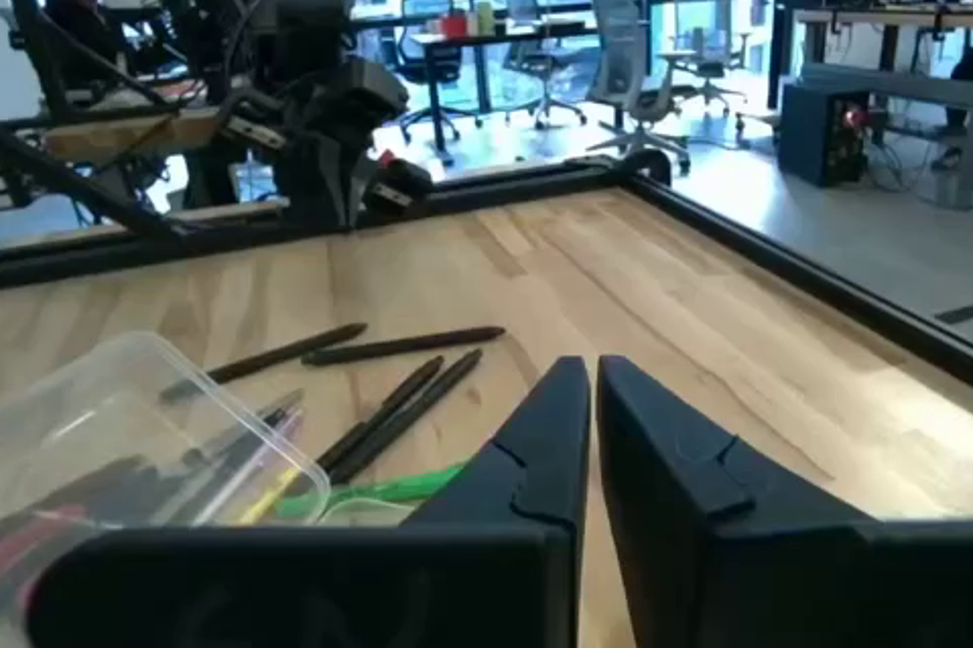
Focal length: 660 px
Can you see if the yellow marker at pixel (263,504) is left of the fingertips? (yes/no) yes
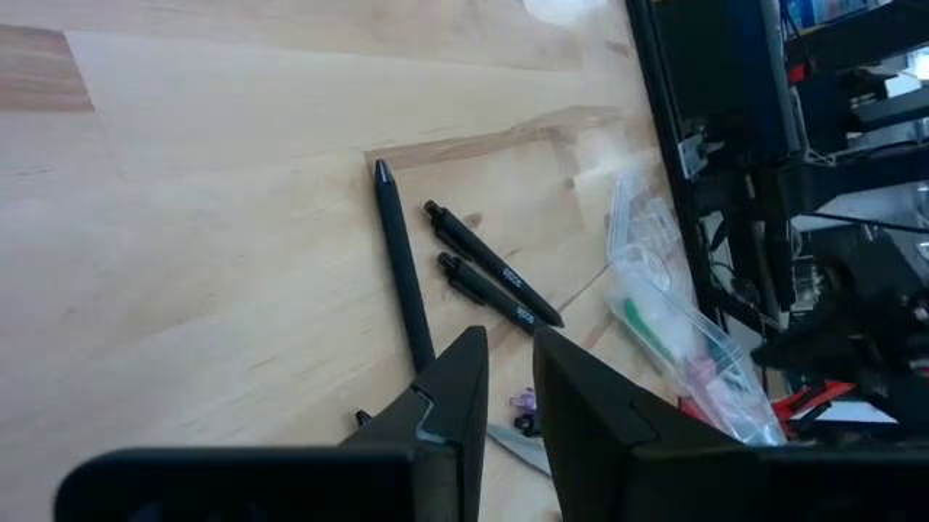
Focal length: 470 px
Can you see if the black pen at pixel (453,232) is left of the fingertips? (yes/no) yes
